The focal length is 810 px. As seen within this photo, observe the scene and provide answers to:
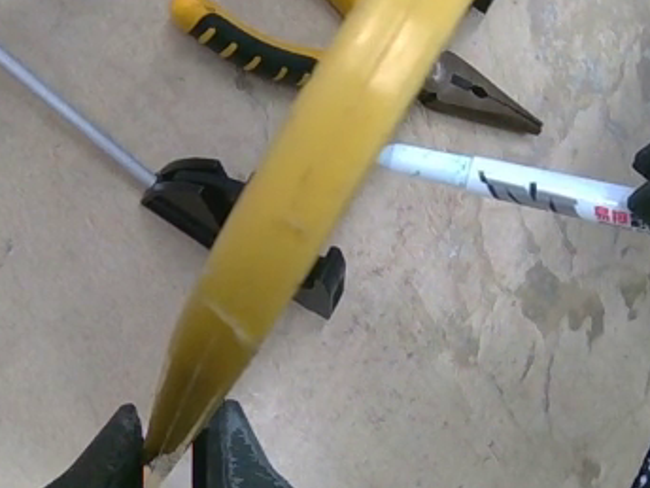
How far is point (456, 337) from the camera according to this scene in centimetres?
32.0

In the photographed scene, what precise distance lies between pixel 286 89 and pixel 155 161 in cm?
5.9

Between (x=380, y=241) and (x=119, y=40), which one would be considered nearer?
(x=119, y=40)

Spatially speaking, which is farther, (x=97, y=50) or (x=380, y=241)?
(x=380, y=241)

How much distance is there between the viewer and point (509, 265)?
339 mm

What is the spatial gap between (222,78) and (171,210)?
0.179ft

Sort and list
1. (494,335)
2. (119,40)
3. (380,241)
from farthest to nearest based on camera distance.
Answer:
1. (494,335)
2. (380,241)
3. (119,40)

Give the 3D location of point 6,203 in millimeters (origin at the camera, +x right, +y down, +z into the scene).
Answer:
(-98, -13, 241)

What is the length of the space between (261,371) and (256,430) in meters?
0.020

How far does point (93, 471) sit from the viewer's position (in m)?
0.102

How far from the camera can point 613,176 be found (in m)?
0.377

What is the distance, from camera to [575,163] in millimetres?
367

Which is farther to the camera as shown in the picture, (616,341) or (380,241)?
(616,341)

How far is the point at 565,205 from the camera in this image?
8.35 inches

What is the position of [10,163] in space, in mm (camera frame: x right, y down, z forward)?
(-98, -25, 243)

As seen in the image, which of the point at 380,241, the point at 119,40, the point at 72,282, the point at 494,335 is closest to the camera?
the point at 72,282

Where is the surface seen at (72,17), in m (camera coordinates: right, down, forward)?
(-0.083, -0.074, 0.261)

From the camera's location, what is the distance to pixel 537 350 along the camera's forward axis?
0.340m

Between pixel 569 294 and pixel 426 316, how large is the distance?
0.075 metres

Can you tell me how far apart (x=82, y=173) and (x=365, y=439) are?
0.447 ft

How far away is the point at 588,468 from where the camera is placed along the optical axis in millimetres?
345

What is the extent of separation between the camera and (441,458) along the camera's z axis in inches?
12.13
